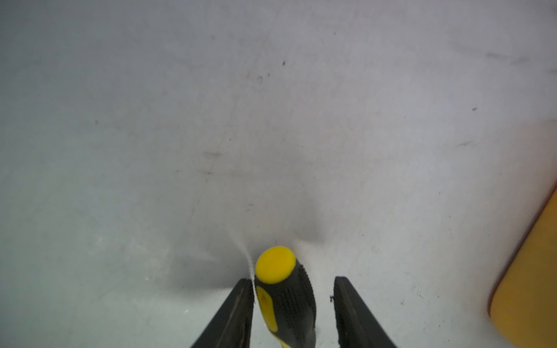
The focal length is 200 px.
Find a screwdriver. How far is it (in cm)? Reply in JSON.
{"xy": [283, 285], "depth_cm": 7.9}
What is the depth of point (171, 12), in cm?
6.7
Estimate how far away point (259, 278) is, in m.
0.081
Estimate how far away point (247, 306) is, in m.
0.089
